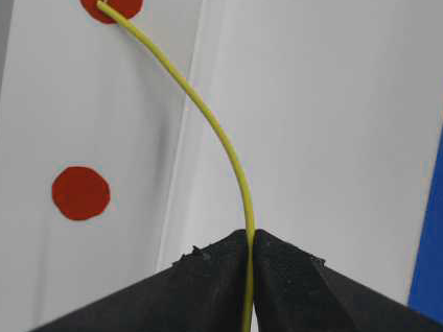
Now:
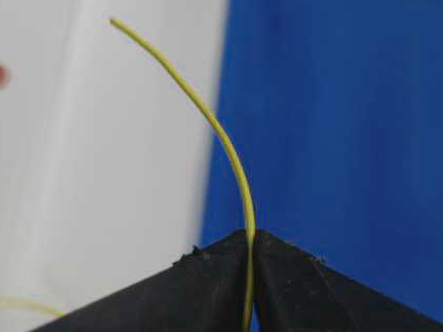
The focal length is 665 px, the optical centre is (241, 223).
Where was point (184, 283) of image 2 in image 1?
on the gripper
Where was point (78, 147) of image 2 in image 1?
hidden
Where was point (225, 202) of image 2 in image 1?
out of view
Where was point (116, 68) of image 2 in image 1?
[288, 148]
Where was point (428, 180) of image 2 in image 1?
out of view
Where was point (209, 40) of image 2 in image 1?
[441, 92]
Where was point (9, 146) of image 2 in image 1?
hidden
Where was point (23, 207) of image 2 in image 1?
out of view
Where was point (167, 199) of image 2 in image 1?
out of view
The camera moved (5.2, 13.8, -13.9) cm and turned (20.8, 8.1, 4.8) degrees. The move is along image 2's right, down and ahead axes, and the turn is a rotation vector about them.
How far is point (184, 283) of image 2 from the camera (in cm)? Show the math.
In image 1: it moves with the camera, so can't triangulate
Depth ≈ 10.1 cm
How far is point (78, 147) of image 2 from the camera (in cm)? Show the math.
In image 1: hidden, so can't triangulate
Depth ≈ 34.0 cm
